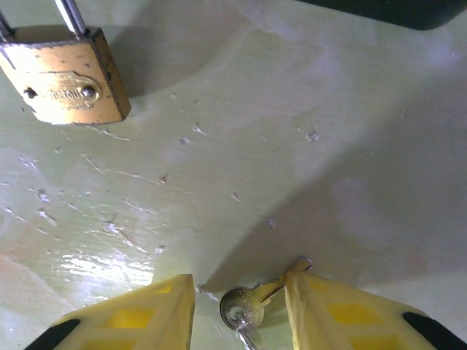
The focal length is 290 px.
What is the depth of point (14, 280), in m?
0.10
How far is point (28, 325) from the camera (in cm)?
10.0
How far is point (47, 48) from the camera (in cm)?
7.1
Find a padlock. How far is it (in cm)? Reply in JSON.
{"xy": [60, 65], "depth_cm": 7.4}
